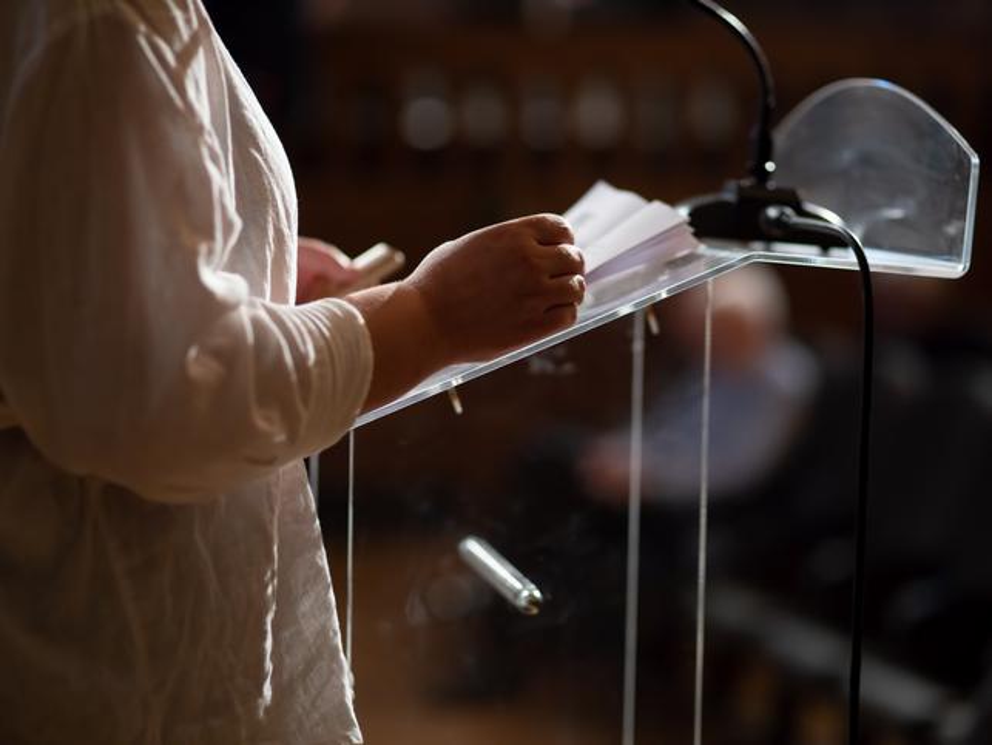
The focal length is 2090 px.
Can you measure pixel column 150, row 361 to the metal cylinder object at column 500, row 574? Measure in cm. 46.9 centimetres
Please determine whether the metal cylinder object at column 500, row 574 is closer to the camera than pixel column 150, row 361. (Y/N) N
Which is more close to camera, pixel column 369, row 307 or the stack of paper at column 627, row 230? pixel column 369, row 307
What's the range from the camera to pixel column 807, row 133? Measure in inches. 66.1 inches
